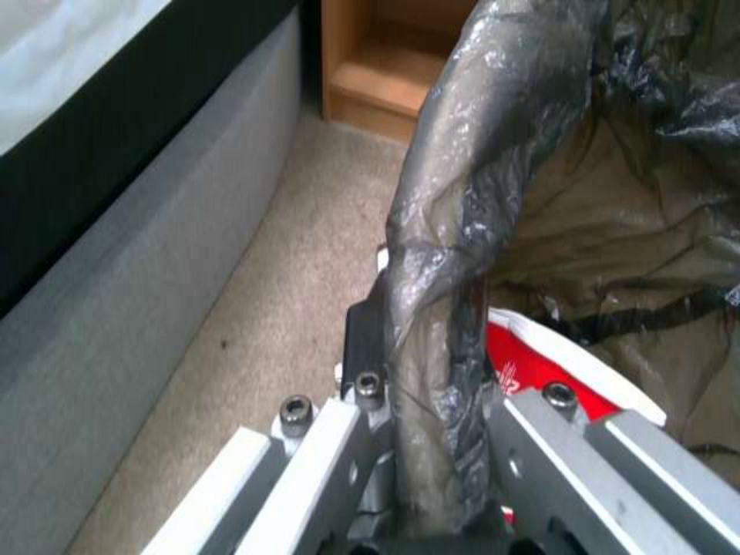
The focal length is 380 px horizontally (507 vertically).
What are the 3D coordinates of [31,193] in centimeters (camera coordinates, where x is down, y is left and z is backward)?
(-4.5, 22.6, -25.6)

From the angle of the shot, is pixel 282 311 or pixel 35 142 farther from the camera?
pixel 282 311

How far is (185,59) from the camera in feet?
1.240

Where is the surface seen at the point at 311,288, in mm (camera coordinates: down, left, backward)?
(7, 82, -556)

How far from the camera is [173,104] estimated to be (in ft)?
1.243

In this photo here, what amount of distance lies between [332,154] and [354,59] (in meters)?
0.178

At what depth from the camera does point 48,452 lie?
1.050ft

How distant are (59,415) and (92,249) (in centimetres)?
10.9

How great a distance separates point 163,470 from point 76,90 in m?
0.295

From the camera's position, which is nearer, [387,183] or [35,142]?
[35,142]

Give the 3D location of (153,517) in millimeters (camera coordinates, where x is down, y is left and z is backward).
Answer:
(181, 220, -390)

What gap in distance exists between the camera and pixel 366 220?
63.9 centimetres

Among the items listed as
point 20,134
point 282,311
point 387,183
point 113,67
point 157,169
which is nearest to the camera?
point 20,134

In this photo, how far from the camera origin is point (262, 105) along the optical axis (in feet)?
1.752

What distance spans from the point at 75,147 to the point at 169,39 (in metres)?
0.119

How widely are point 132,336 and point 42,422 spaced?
0.092m

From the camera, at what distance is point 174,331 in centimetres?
44.9

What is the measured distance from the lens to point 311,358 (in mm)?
496

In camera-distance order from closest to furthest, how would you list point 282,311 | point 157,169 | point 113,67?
point 113,67, point 157,169, point 282,311

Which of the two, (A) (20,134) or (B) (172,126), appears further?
(B) (172,126)

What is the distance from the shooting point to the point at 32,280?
0.286m

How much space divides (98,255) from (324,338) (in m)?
0.266

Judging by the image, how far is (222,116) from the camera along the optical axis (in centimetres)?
45.3
